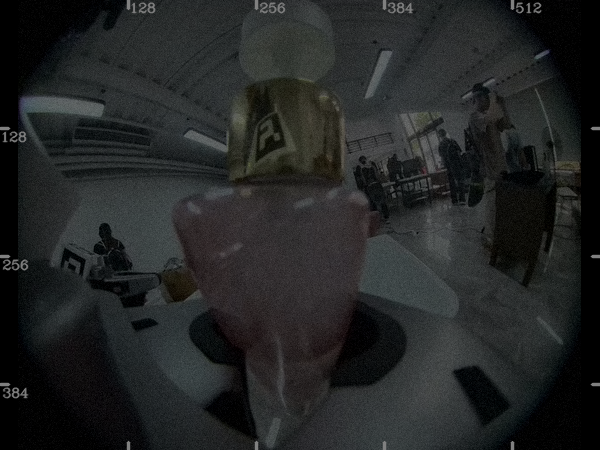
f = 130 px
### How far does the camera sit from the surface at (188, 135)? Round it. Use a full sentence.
The range from the camera to the surface at (188, 135) is 1.5 m.

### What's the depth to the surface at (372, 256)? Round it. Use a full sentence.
The distance between the lens and the surface at (372, 256) is 0.8 m.

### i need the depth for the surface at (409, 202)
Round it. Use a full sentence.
By my estimate, the surface at (409, 202) is 3.0 m from the camera.

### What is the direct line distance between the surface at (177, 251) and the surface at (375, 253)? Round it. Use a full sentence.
Going straight from the surface at (177, 251) to the surface at (375, 253) covers 3.7 m.

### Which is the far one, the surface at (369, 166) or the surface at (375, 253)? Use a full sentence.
Of the surface at (369, 166) and the surface at (375, 253), the camera is farther from the surface at (369, 166).

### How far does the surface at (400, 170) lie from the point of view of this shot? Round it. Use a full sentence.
Looking through the camera, the surface at (400, 170) is about 3.2 m away.

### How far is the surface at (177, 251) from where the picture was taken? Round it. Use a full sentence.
The surface at (177, 251) sits 2.4 m from the camera.

